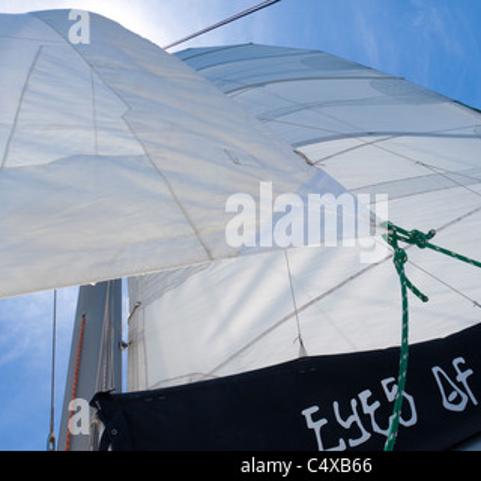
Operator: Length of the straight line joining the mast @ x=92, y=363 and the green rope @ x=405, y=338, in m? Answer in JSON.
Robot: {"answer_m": 2.06}
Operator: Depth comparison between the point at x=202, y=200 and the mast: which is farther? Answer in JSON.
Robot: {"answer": "mast"}
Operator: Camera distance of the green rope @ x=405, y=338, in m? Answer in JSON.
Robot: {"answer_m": 1.94}
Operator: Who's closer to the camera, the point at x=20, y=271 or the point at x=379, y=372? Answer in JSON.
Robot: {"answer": "point at x=20, y=271"}
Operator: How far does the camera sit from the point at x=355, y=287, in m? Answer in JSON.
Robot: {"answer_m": 3.57}
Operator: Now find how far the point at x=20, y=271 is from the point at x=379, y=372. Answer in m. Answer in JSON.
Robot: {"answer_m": 1.72}
